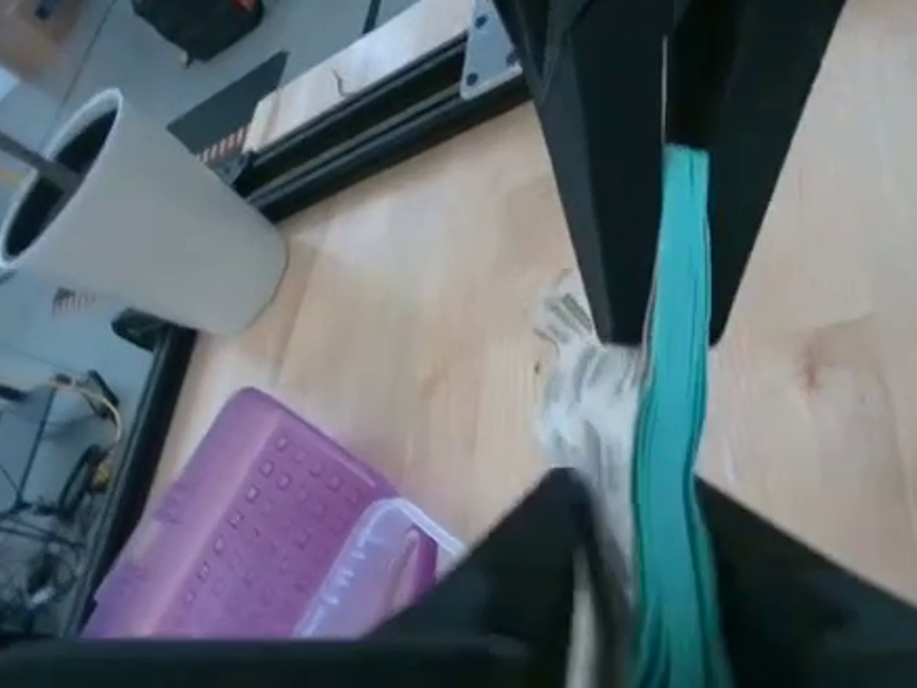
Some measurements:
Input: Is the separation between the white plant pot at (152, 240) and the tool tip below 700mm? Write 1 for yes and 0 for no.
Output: 1
